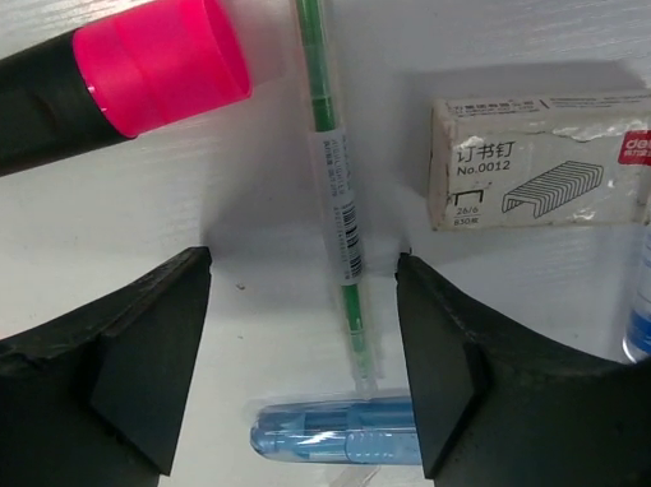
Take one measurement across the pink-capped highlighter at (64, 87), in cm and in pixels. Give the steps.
Actual size ≈ 2.6 cm
Edges: (48, 41), (86, 150)
Size in the image = √((86 - 48)² + (150 - 41)²) = 115 px
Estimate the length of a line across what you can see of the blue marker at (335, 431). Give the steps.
Actual size ≈ 2.2 cm
Edges: (335, 402), (335, 463)
Size in the image = 463 - 402 = 61 px
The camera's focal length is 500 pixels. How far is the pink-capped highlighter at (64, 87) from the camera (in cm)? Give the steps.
Distance from the camera = focal length × actual size / size in the image = 500 × 2.6 / 115 = 11.3 cm
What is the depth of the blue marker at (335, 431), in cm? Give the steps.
Distance from the camera = focal length × actual size / size in the image = 500 × 2.2 / 61 = 18.0 cm
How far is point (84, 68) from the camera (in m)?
0.109
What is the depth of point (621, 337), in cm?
15.9
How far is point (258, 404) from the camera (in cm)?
18.8
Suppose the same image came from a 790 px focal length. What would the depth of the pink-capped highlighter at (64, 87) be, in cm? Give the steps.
Distance from the camera = focal length × actual size / size in the image = 790 × 2.6 / 115 = 17.9 cm
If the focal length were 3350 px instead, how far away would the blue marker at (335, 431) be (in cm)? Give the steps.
Distance from the camera = focal length × actual size / size in the image = 3350 × 2.2 / 61 = 120.8 cm
